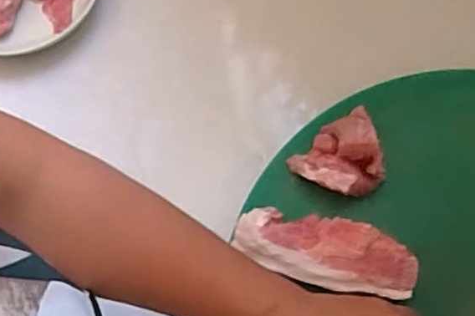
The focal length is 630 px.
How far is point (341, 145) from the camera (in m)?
0.517
